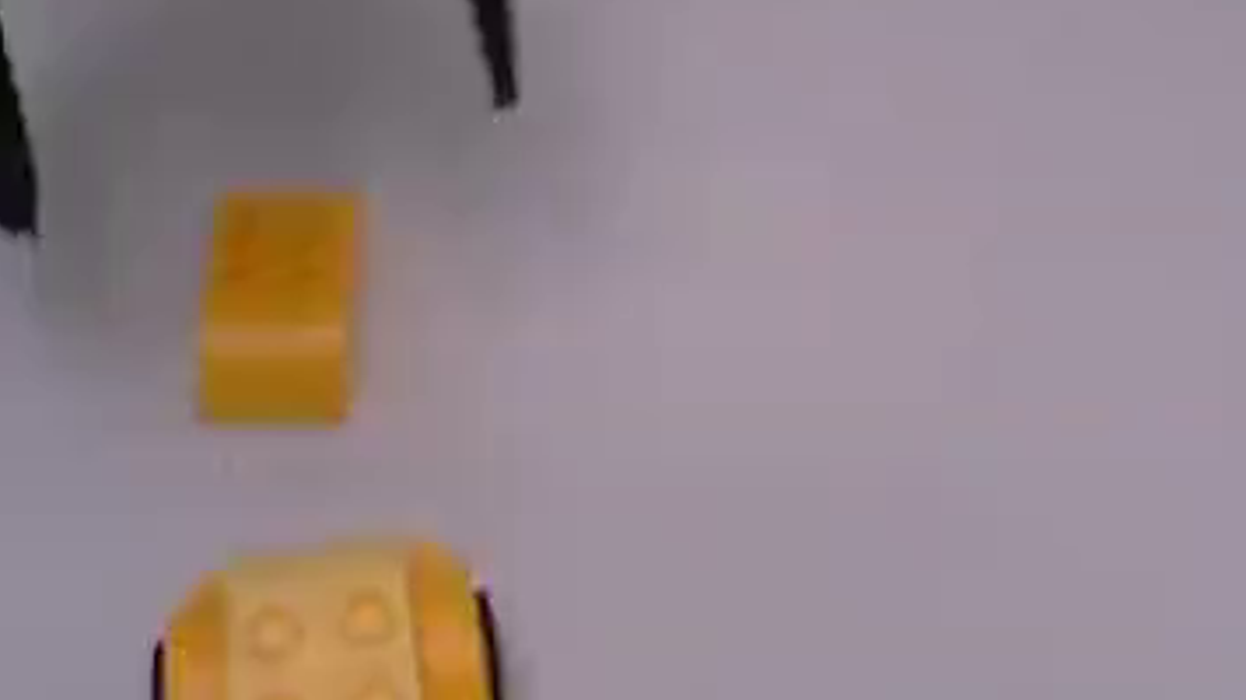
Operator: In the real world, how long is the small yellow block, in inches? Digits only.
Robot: 2.1
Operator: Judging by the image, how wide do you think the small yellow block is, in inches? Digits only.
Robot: 1.2
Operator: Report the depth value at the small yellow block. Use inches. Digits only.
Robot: 11.6
